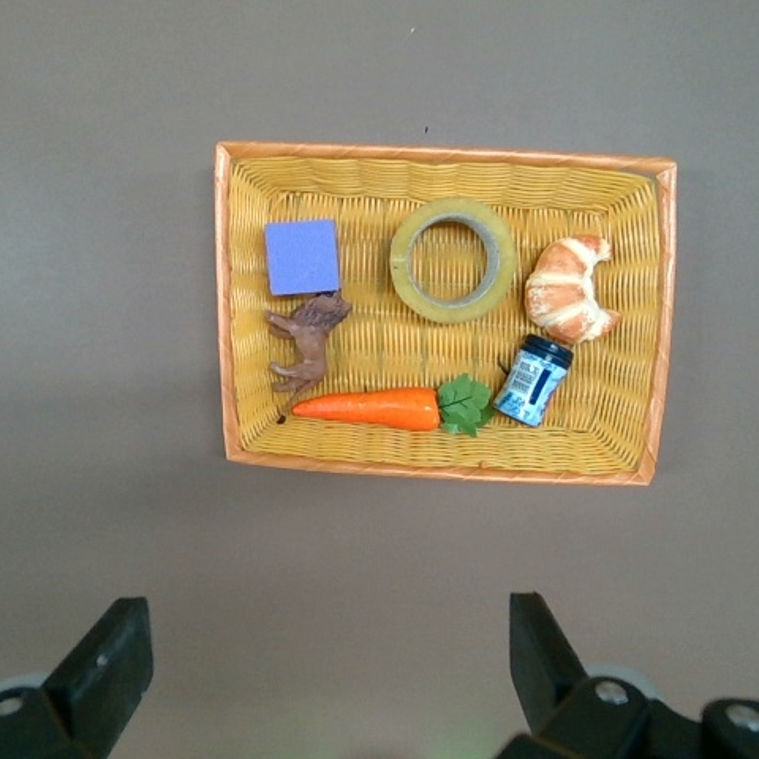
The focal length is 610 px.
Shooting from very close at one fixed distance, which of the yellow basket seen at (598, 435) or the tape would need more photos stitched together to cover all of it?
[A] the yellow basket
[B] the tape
[A]
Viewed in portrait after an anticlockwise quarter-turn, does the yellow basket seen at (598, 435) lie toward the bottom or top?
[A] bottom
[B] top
[B]
